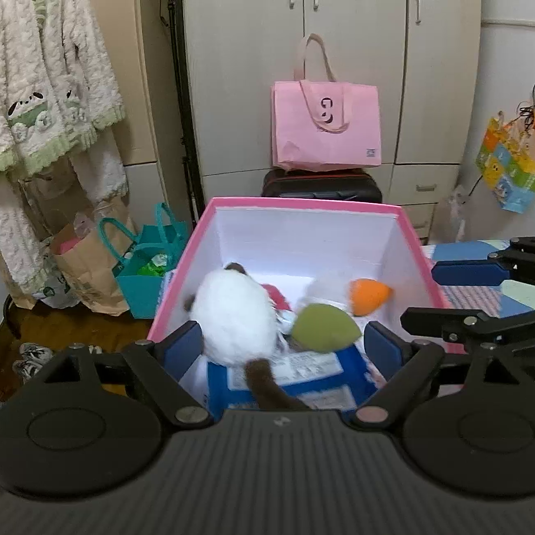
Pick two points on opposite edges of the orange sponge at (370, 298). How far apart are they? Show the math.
Physical size ≈ 3.6 cm
Edges: (370, 279), (370, 313)
Size in the image = 313 - 279 = 34 px
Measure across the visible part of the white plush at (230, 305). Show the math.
Physical size ≈ 7.5 cm
Edges: (222, 269), (244, 363)
Size in the image = sqrt((244 - 222)^2 + (363 - 269)^2) = 97 px
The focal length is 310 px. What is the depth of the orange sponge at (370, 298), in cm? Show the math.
Depth = focal length * physical size / size in the image = 310 * 3.6 / 34 = 32.8 cm
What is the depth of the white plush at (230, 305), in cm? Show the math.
Depth = focal length * physical size / size in the image = 310 * 7.5 / 97 = 24.0 cm
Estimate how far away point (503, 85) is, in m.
0.727
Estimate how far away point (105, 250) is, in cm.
83.7
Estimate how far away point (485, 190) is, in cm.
95.5
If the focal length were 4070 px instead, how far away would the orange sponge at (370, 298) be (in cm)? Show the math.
Depth = focal length * physical size / size in the image = 4070 * 3.6 / 34 = 430.9 cm
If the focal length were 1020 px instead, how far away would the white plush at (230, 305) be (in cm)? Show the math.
Depth = focal length * physical size / size in the image = 1020 * 7.5 / 97 = 78.9 cm
